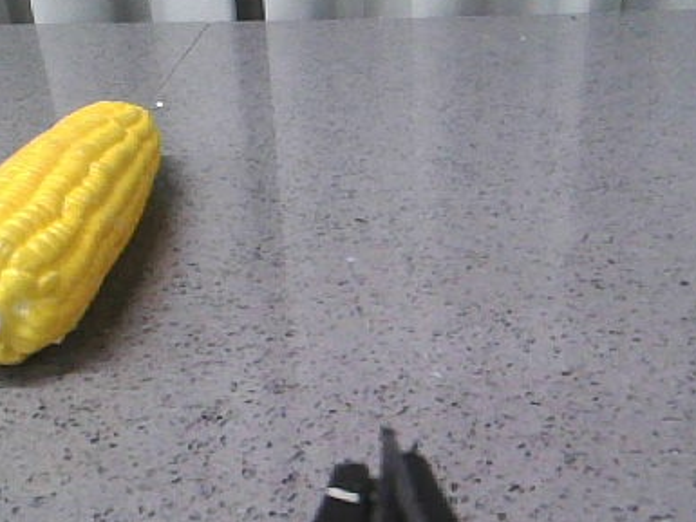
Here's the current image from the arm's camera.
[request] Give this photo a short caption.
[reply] Yellow corn on a speckled surface
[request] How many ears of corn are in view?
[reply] There is one ear of corn in view.
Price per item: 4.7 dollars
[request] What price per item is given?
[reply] The price given is 4.7 dollars per item.
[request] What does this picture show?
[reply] A yellow ear of corn lies at the left on a grey speckled surface, with the dark tip of a gripper at the bottom edge.
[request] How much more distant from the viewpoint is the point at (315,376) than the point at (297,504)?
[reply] 1.9 inches behind.
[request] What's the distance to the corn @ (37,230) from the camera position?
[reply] Looks like 10.5 inches.
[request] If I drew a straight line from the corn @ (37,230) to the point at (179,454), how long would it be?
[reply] Estimated: 3.2 inches.
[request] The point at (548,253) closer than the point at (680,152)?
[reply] Yes.
